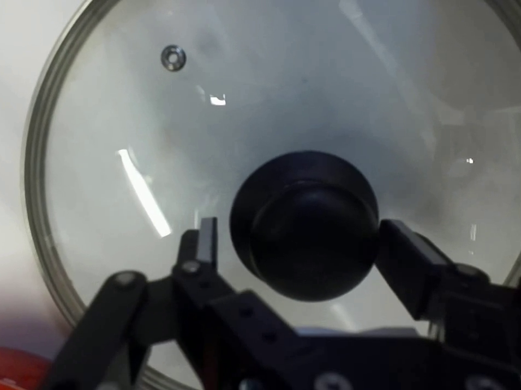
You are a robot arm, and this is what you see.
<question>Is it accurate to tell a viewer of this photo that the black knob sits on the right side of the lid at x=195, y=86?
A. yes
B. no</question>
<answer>A. yes</answer>
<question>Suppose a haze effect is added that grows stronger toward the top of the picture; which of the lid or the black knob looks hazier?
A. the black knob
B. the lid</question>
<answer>B. the lid</answer>
